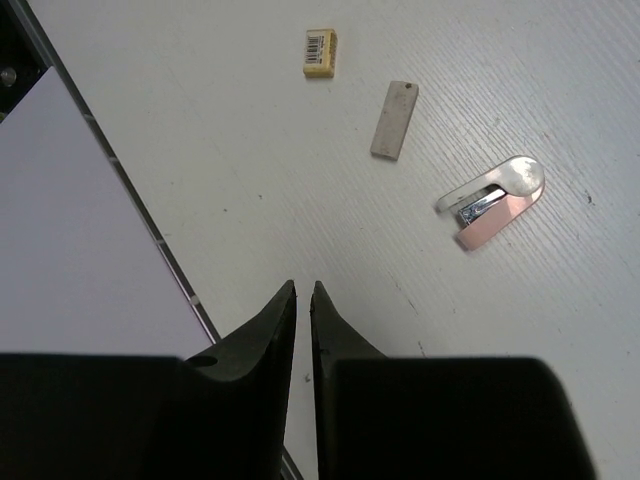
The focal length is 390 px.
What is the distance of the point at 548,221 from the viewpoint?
0.265 meters

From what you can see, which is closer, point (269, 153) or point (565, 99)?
point (565, 99)

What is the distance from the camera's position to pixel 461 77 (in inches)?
11.00

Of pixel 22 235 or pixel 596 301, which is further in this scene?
pixel 22 235

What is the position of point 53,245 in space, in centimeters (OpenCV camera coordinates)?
(-27.5, 0.0, 40.0)

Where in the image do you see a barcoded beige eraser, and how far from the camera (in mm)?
[318,52], 298 mm

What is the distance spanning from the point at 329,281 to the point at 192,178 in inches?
6.08

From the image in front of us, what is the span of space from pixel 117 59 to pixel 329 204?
25.6 cm

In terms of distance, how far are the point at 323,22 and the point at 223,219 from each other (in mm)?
180

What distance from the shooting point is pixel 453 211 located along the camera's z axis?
0.283 metres

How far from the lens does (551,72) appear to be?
26.2 centimetres

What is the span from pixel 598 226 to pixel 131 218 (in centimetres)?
38.0

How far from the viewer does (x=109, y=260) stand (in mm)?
378

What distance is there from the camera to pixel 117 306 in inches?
14.80

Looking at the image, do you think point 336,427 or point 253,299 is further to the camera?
point 253,299

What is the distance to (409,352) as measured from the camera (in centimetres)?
29.6

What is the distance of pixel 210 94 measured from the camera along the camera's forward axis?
0.341 metres

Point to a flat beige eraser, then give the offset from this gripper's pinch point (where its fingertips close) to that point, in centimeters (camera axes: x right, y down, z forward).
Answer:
[395, 119], offset (6.1, -10.8, 13.4)

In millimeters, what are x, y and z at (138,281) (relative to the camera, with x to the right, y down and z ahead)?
(-172, 34, 368)
